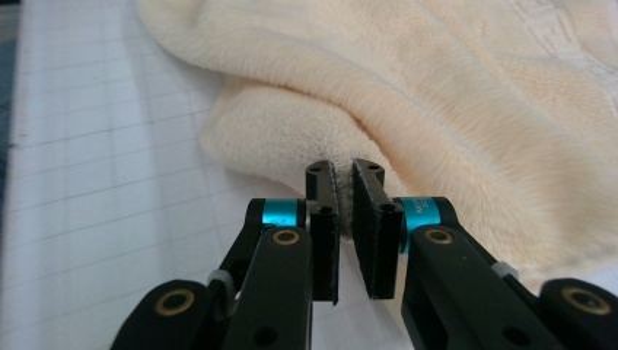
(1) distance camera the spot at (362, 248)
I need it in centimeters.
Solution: 9.4 centimeters
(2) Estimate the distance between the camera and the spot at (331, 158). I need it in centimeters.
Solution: 14.3 centimeters
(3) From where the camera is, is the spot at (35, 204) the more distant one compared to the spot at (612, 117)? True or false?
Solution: false
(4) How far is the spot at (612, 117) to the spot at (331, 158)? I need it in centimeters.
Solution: 23.3 centimeters
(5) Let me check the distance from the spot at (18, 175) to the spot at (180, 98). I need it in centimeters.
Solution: 9.4 centimeters
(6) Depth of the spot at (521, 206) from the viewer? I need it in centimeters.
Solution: 17.8 centimeters
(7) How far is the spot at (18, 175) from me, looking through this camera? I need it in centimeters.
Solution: 16.7 centimeters
